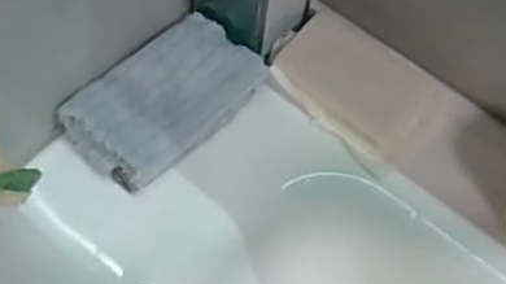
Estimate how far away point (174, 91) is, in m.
0.55
